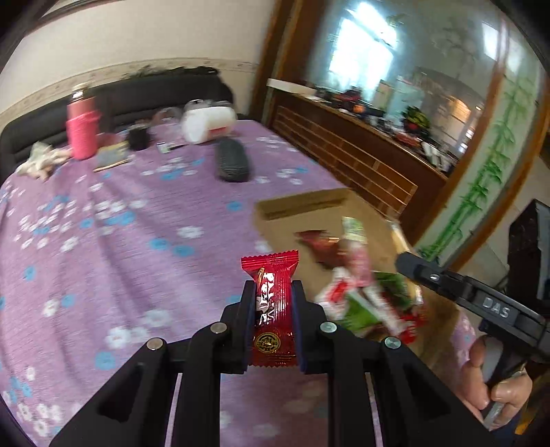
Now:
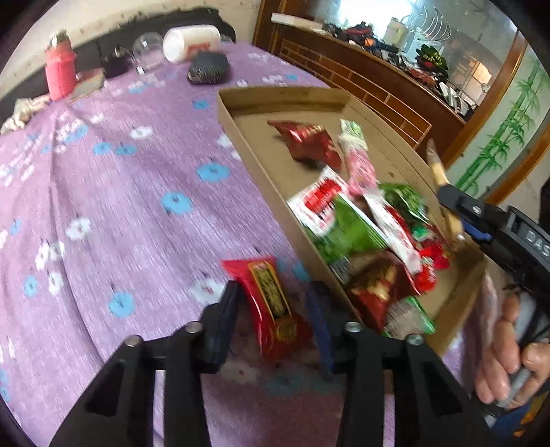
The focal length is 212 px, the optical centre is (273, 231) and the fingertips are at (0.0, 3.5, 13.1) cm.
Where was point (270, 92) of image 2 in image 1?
[294, 200]
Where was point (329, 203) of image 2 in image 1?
[343, 297]
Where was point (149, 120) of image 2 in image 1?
[194, 218]
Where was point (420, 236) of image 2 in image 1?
[404, 307]
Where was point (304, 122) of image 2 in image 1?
[322, 231]
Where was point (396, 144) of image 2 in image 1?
[387, 233]
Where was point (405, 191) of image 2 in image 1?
[392, 279]
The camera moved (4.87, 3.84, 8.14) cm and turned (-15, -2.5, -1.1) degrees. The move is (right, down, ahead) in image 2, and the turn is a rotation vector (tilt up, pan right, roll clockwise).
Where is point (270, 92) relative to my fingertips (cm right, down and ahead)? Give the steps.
In image 1: (294, 200)
Lens distortion: too large to triangulate
Depth ≈ 21.3 cm
Right of the camera ≈ -0.4 cm
Down from the camera ≈ -16.5 cm
From the fingertips = (right, down, depth) − fingertips = (-0.4, -16.5, 21.3) − (0.0, 3.5, 13.1) = (-0.4, -20.0, 8.2) cm
Between the fingers? no
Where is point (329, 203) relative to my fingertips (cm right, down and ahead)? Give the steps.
In image 1: (343, 297)
Lens distortion: too large to triangulate
Depth ≈ 16.0 cm
Right of the camera = (x − centre x) × depth / focal length = (329 − 273) × 16.0 / 212 = 4.2 cm
Down from the camera = (y − centre y) × depth / focal length = (203 − 231) × 16.0 / 212 = -2.1 cm
From the fingertips = (right, down, depth) − fingertips = (4.2, -2.1, 16.0) − (0.0, 3.5, 13.1) = (4.2, -5.6, 2.9) cm
Between the fingers? no
